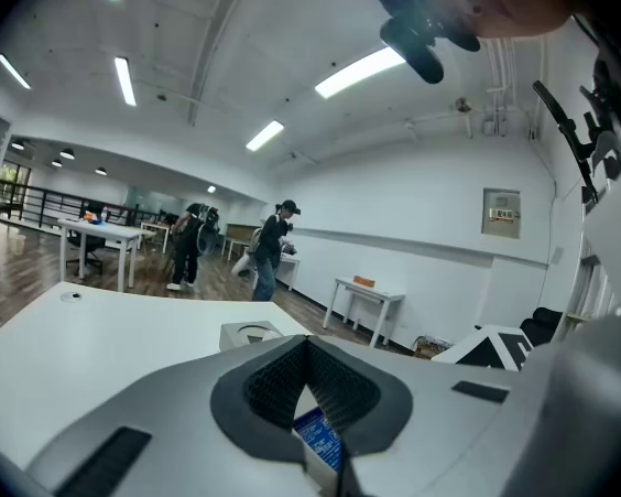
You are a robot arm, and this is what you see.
* **viewer distance to the surface at (363, 143):** 2.58 metres
* **measured depth of the surface at (426, 208):** 1.88 metres
* **the surface at (239, 120) camera range:** 2.79 metres
